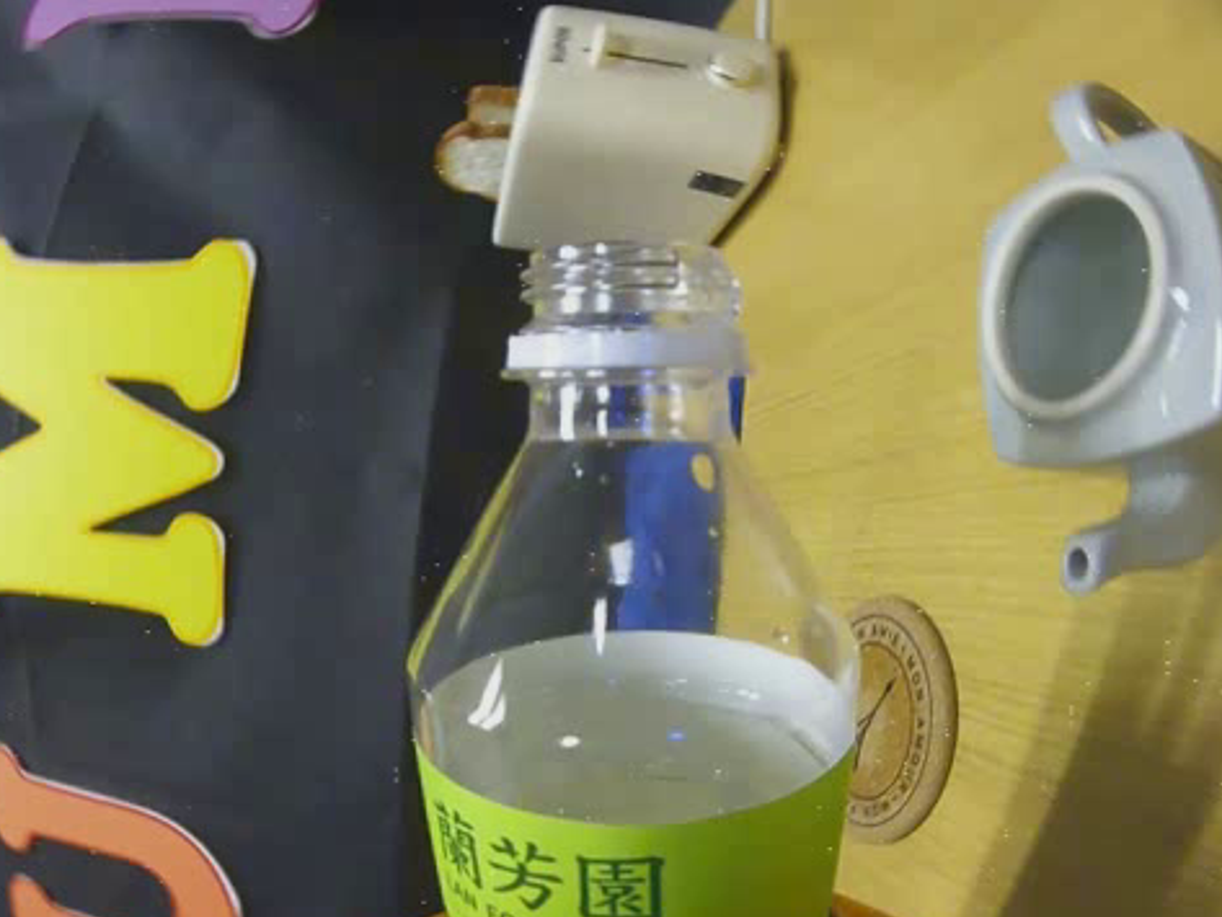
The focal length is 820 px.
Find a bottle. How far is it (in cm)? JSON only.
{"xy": [631, 662], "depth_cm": 8.7}
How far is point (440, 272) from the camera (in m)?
0.553
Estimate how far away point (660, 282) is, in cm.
9.0
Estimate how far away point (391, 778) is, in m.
0.587
